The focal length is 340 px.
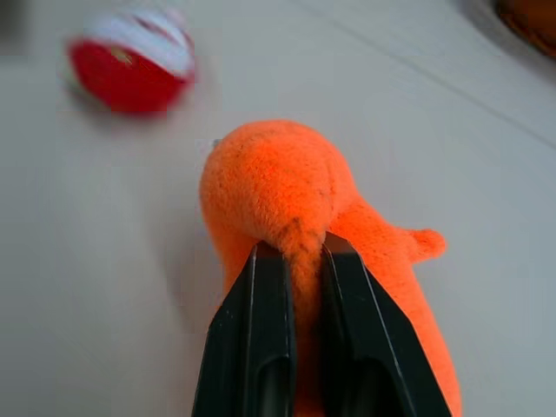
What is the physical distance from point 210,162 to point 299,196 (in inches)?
1.33

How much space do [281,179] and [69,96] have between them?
15.4 centimetres

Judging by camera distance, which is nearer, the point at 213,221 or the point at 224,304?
the point at 224,304

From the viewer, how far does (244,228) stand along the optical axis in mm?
92

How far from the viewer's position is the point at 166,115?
192 mm

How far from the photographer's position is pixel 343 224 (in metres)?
0.10

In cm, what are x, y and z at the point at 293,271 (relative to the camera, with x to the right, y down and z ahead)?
(0.4, 1.4, 7.5)

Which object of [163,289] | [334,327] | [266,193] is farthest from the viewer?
[163,289]

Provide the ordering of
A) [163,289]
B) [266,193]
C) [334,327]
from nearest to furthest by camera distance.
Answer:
1. [334,327]
2. [266,193]
3. [163,289]

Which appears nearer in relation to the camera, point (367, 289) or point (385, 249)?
point (367, 289)

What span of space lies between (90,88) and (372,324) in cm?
17.5

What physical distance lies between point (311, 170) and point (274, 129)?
21mm

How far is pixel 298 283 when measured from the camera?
0.243 ft

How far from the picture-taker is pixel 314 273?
0.248ft

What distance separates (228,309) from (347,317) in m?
0.02

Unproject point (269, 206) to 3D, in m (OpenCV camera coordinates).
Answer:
(-0.001, 0.000, 0.087)

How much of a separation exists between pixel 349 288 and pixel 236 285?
23 millimetres

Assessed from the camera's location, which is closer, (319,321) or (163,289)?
(319,321)

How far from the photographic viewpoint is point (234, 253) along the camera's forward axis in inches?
3.87

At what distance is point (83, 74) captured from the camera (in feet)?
0.55

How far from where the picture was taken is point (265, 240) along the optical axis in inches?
3.30

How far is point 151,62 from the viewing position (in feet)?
0.55

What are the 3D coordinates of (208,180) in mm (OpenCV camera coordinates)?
(-19, -8, 103)
